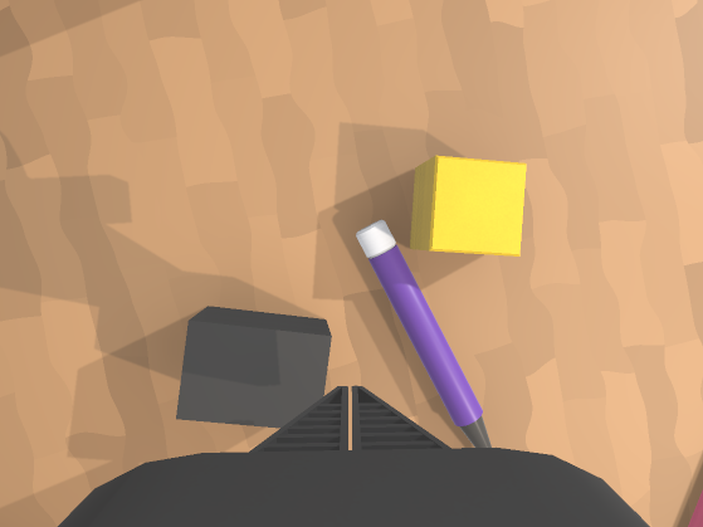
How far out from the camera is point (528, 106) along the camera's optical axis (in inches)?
8.23

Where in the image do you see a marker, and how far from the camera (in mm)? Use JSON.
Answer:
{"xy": [424, 331], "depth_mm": 196}

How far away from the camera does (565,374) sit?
21.6 centimetres

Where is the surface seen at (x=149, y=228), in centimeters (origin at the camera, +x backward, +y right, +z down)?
(-19.6, -7.7, -1.3)

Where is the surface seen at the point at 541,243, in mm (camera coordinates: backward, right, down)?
(-212, 79, -8)

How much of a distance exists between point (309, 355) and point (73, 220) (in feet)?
0.342

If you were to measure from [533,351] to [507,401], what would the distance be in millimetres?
24

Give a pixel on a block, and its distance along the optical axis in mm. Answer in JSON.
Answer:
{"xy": [252, 366], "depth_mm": 167}

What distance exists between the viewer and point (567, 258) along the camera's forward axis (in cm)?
21.4

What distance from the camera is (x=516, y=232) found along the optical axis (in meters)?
0.177

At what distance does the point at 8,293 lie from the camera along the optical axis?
0.192 m

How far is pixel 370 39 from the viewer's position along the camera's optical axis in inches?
7.92

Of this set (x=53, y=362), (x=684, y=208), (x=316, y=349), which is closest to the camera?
(x=316, y=349)

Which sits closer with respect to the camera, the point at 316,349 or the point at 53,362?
the point at 316,349

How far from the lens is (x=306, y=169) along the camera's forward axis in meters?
0.201

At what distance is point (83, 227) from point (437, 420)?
158 mm

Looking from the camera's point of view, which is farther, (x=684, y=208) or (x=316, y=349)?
(x=684, y=208)

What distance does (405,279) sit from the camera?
0.639 ft

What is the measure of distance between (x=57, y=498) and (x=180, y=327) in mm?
79
